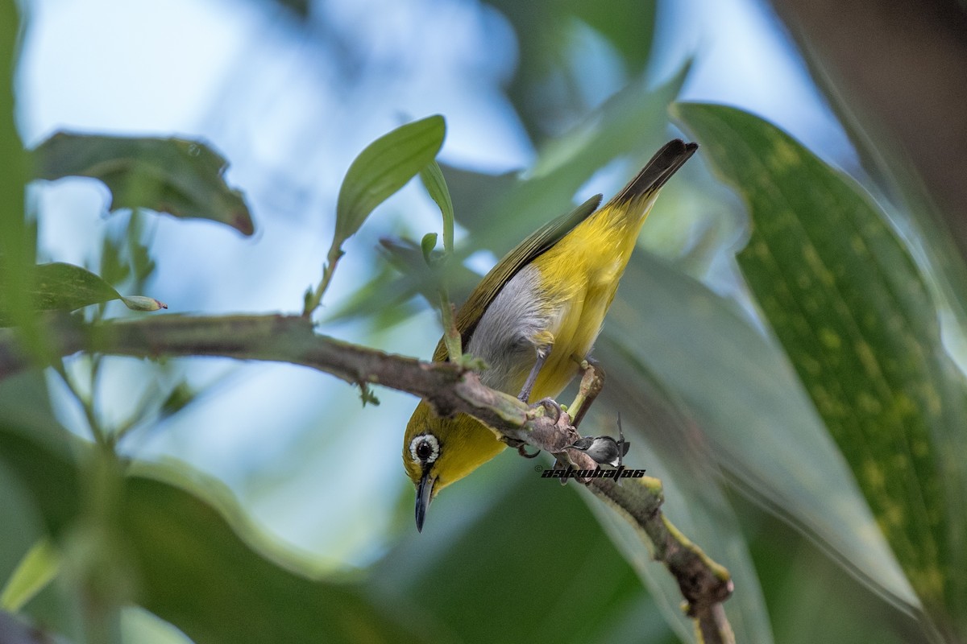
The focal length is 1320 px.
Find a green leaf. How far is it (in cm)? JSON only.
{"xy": [736, 410], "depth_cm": 35.0}
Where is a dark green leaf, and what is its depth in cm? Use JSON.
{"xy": [150, 175], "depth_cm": 27.1}
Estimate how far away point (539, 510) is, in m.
0.411
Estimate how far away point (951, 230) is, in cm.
35.0
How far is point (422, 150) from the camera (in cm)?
23.1
